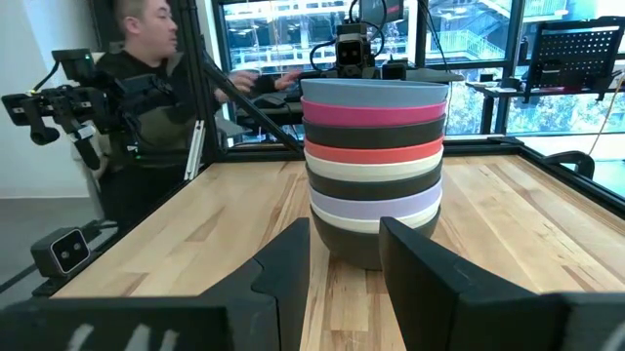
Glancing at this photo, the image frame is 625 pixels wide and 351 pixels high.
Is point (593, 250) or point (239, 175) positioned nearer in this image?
point (593, 250)

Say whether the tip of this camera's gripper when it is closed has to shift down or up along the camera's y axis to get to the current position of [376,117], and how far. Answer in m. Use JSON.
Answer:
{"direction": "up", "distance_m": 0.069}

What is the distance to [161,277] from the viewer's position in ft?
1.270

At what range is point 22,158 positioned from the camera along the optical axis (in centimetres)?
280.7

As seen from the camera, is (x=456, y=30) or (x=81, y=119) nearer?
(x=81, y=119)

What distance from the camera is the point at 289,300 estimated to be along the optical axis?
0.224 ft

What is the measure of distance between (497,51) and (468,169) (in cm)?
358.1

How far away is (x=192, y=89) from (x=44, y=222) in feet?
8.444

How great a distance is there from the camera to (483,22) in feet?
11.187

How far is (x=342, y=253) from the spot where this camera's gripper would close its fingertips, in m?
0.244

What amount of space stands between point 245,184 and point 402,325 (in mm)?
596

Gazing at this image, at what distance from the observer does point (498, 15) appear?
337.0 cm

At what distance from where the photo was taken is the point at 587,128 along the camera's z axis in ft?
10.562

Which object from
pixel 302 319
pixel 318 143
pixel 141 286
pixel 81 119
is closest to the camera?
pixel 302 319

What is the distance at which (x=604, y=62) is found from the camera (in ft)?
6.539

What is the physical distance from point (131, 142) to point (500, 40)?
3.887m

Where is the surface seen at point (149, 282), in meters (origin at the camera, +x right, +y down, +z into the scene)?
(-0.202, 0.128, 0.378)

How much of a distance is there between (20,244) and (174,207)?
242.0 centimetres

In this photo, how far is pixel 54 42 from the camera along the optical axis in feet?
7.767

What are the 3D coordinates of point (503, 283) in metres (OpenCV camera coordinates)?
(0.036, 0.021, 0.062)

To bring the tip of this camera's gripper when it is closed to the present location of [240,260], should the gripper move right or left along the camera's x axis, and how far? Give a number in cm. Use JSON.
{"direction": "left", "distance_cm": 11.1}

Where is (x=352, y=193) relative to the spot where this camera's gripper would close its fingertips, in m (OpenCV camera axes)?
(0.021, -0.002, 0.192)

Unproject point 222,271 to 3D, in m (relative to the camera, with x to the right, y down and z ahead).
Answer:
(-0.118, 0.118, 0.390)

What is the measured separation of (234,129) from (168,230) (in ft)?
1.408

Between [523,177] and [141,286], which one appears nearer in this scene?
[141,286]

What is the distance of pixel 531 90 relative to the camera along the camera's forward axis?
2.092m

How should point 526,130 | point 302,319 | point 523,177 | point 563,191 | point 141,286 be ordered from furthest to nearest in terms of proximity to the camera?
point 526,130
point 523,177
point 563,191
point 141,286
point 302,319
